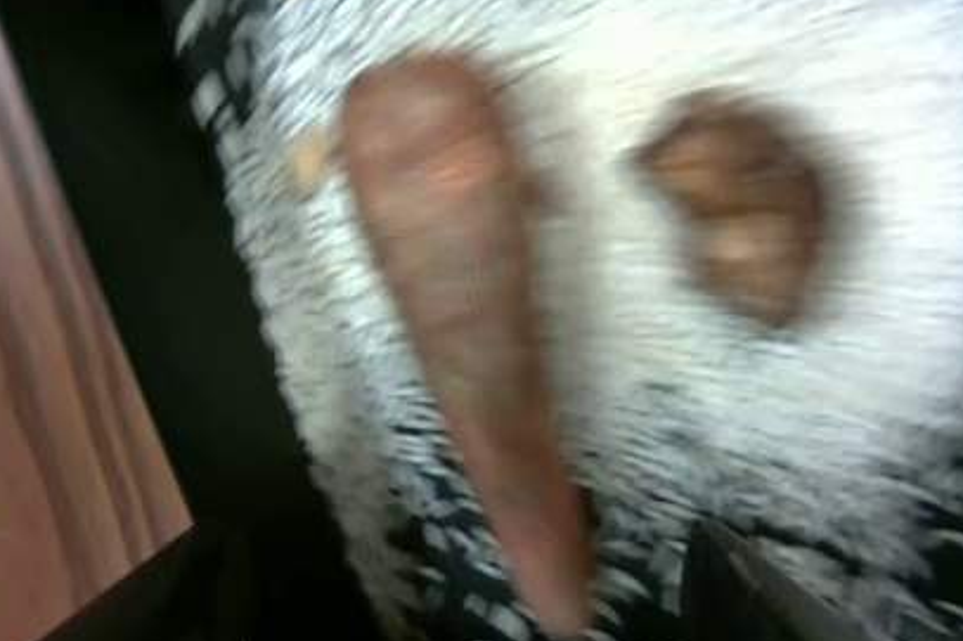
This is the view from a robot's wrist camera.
- Need the vertical delta between the gripper's pointing axis and the brown sausage-like stick seen at (434,171) in gripper coordinates.
- 1.4 inches up
- Determine if the end effector, advanced 0.9 inches along its pointing direction, would still be short of the brown sausage-like stick seen at (434,171). Yes or no?
- yes
